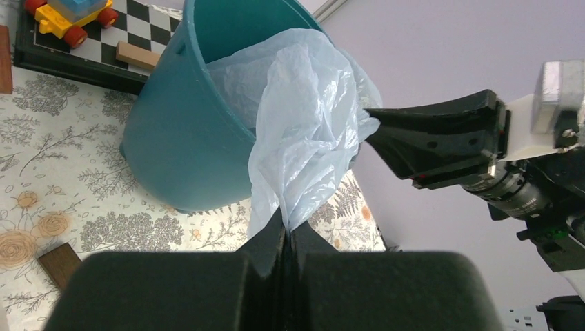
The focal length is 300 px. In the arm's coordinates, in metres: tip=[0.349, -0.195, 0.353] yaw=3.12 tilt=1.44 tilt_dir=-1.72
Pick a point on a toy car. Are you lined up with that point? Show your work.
Toy car: pixel (61, 15)
Where the gripper would land if it went straight down: (289, 206)
Gap right in the picture: about -0.151 m
Gap up in the picture: about 0.293 m
Picture right, in the arm's axes = (cos(yaw), sin(yaw)) = (cos(3.12), sin(3.12)) = (-1.000, 0.022)
Picture up, in the arm's axes = (-sin(yaw), cos(yaw)) = (-0.022, -1.000)
Move = gap right * picture right + gap up * picture up = -0.151 * (-1.000, 0.022) + 0.293 * (-0.022, -1.000) = (0.145, -0.296) m
Target = tip + move = (0.349, -0.195) + (0.145, -0.296) = (0.494, -0.491) m
Distance to move = sqrt(0.145^2 + (-0.296)^2) = 0.330 m
Lined up (within 0.02 m)? 0.330 >= 0.02, so no
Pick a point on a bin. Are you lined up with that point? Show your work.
Bin: pixel (187, 141)
Where the gripper would land if it went straight down: (289, 206)
Gap right in the picture: about -0.004 m
Gap up in the picture: about 0.109 m
Picture right, in the arm's axes = (cos(yaw), sin(yaw)) = (cos(3.12), sin(3.12)) = (-1.000, 0.022)
Picture up, in the arm's axes = (-sin(yaw), cos(yaw)) = (-0.022, -1.000)
Move = gap right * picture right + gap up * picture up = -0.004 * (-1.000, 0.022) + 0.109 * (-0.022, -1.000) = (0.002, -0.109) m
Target = tip + move = (0.349, -0.195) + (0.002, -0.109) = (0.351, -0.304) m
Distance to move = sqrt(0.002^2 + (-0.109)^2) = 0.109 m
Lined up (within 0.02 m)? 0.109 >= 0.02, so no
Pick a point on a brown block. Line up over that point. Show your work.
Brown block: pixel (59, 262)
Where the gripper would land if it went straight down: (289, 206)
Gap right in the picture: about -0.052 m
Gap up in the picture: about 0.013 m, after correcting for the viewing angle (in raw pixels, the point is below the landing spot)
Picture right, in the arm's axes = (cos(yaw), sin(yaw)) = (cos(3.12), sin(3.12)) = (-1.000, 0.022)
Picture up, in the arm's axes = (-sin(yaw), cos(yaw)) = (-0.022, -1.000)
Move = gap right * picture right + gap up * picture up = -0.052 * (-1.000, 0.022) + 0.013 * (-0.022, -1.000) = (0.052, -0.014) m
Target = tip + move = (0.349, -0.195) + (0.052, -0.014) = (0.401, -0.209) m
Distance to move = sqrt(0.052^2 + (-0.014)^2) = 0.054 m
Already lined up (within 0.02 m)? 0.054 >= 0.02, so no
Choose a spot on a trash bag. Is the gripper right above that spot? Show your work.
Trash bag: pixel (297, 89)
Where the gripper would land if it went straight down: (289, 206)
Gap right in the picture: about -0.013 m, after correcting for the viewing angle (in raw pixels, the point is right of the landing spot)
Gap up in the picture: about 0.057 m
Picture right, in the arm's axes = (cos(yaw), sin(yaw)) = (cos(3.12), sin(3.12)) = (-1.000, 0.022)
Picture up, in the arm's axes = (-sin(yaw), cos(yaw)) = (-0.022, -1.000)
Move = gap right * picture right + gap up * picture up = -0.013 * (-1.000, 0.022) + 0.057 * (-0.022, -1.000) = (0.012, -0.057) m
Target = tip + move = (0.349, -0.195) + (0.012, -0.057) = (0.361, -0.252) m
Distance to move = sqrt(0.012^2 + (-0.057)^2) = 0.058 m
Lined up (within 0.02 m)? 0.058 >= 0.02, so no
